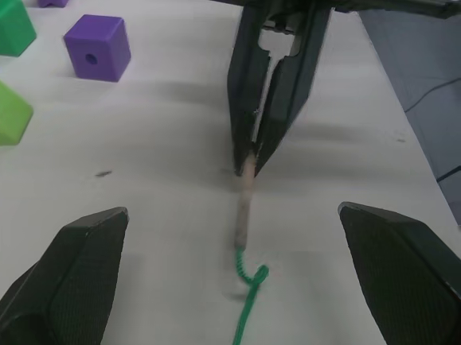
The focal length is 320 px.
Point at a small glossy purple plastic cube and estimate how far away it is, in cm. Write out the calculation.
Position in the image: (97, 40)
Endpoints: (66, 45), (129, 50)
Apparent size = √((129 - 66)² + (50 - 45)²) = 63 px
Actual size ≈ 3.9 cm
Depth = focal length × actual size / apparent size = 320 × 3.9 / 63 = 19.8 cm
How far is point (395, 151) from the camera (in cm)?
16.5
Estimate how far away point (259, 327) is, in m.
0.111
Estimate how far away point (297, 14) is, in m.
0.128
